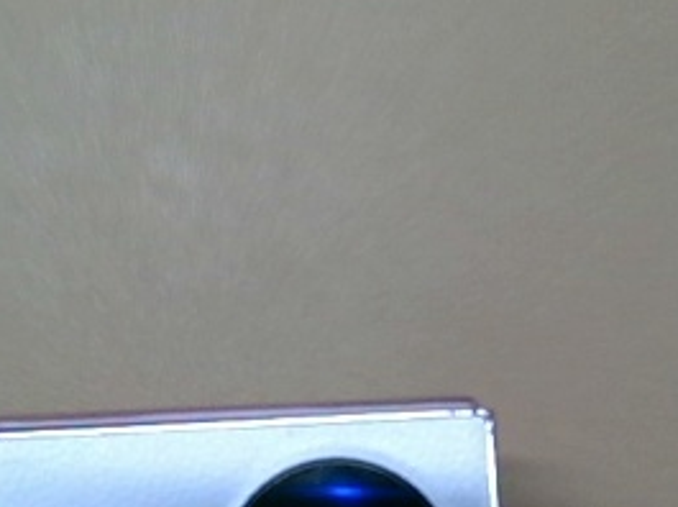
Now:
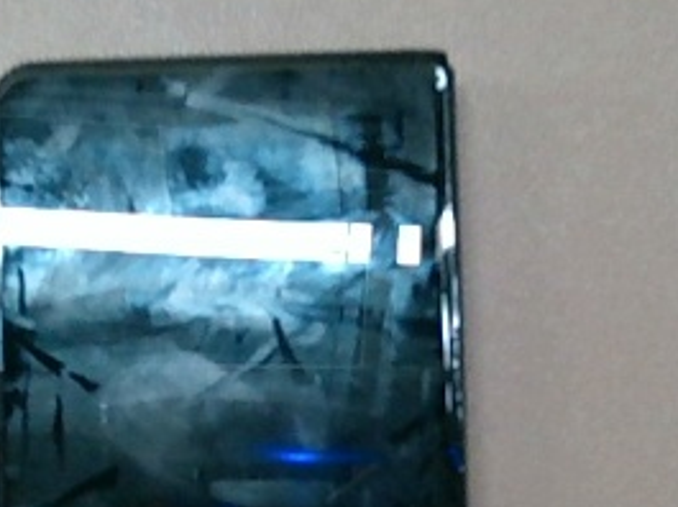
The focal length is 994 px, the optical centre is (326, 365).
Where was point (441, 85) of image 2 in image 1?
moved
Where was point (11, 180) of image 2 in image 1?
moved
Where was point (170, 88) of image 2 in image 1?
moved
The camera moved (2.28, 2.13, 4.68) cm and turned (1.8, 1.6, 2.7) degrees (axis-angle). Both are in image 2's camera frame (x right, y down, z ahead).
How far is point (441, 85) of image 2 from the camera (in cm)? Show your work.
In image 1: it moved, so can't triangulate
Estimated depth ~ 14.7 cm
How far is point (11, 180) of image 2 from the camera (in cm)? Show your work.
In image 1: it moved, so can't triangulate
Estimated depth ~ 14.6 cm
